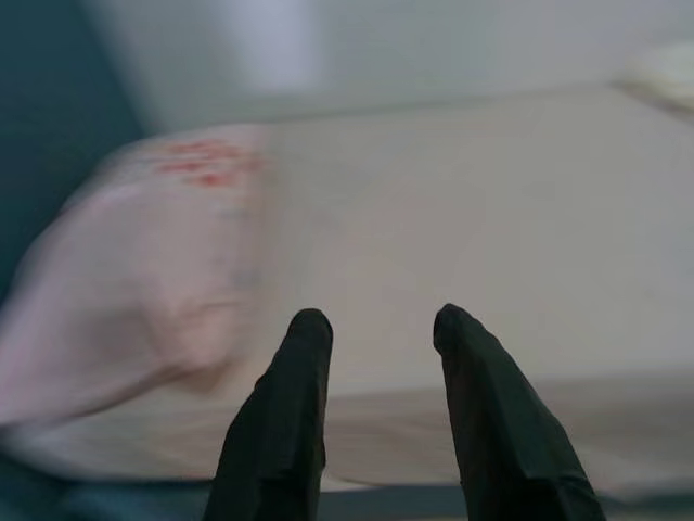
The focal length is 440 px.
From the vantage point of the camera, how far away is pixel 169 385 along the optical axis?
58.4cm

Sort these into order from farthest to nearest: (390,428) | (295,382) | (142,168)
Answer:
(142,168) → (390,428) → (295,382)

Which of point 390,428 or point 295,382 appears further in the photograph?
point 390,428

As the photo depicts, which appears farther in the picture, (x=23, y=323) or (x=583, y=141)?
(x=583, y=141)

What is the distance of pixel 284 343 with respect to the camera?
0.092 meters

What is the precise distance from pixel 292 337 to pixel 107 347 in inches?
21.88

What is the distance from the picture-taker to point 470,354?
0.272 ft

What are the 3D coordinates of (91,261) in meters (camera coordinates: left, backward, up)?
(0.341, -0.582, -0.004)

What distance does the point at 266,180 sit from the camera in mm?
942

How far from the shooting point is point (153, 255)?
56.8 centimetres

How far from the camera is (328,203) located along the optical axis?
33.28 inches

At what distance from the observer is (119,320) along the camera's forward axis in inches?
21.39

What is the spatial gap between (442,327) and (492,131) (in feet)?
3.063

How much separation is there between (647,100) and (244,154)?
859mm

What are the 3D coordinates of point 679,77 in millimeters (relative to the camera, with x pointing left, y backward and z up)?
(-687, -912, 374)

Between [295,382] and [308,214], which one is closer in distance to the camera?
[295,382]

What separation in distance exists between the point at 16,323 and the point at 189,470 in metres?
0.306

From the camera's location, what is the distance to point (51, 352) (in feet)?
1.838

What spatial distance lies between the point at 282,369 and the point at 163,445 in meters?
0.617

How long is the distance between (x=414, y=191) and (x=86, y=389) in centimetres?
60.8

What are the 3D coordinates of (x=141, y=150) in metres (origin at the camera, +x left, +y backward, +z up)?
(0.400, -0.847, 0.207)

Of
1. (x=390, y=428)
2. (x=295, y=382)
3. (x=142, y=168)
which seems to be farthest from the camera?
(x=142, y=168)

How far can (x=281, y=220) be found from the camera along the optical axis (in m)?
0.831
